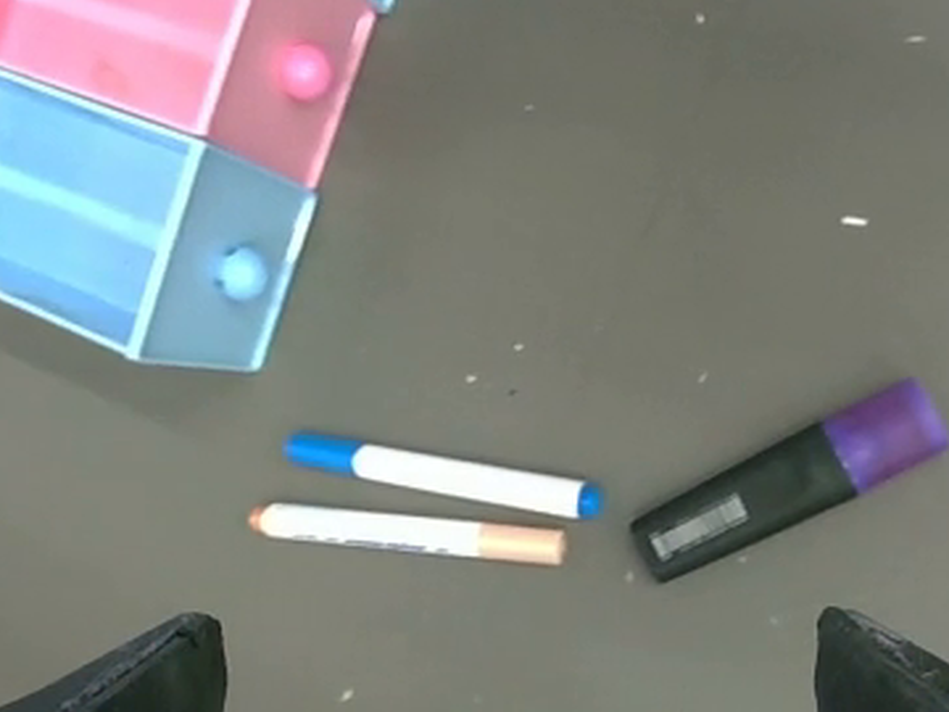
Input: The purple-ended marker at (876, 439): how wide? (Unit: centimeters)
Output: roughly 2.7 cm
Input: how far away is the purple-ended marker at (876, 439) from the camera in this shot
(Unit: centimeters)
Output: Roughly 32.6 cm.
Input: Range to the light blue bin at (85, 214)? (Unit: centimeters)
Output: The light blue bin at (85, 214) sits about 42.4 cm away.
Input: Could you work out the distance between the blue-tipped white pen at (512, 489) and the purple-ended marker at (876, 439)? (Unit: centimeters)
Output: Estimated: 12.4 cm.
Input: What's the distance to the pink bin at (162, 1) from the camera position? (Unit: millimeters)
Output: Somewhere near 413 mm.
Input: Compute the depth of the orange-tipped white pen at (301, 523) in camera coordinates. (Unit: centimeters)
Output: Its depth is about 39.4 cm.
